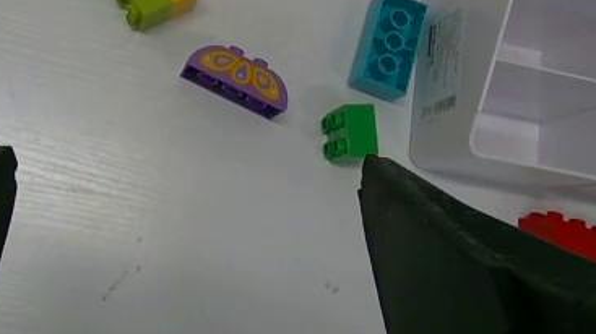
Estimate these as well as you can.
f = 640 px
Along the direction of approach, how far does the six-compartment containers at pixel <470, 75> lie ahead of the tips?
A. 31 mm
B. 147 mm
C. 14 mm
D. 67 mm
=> B.
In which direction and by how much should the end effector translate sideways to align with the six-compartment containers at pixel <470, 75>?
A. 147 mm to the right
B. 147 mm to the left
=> A.
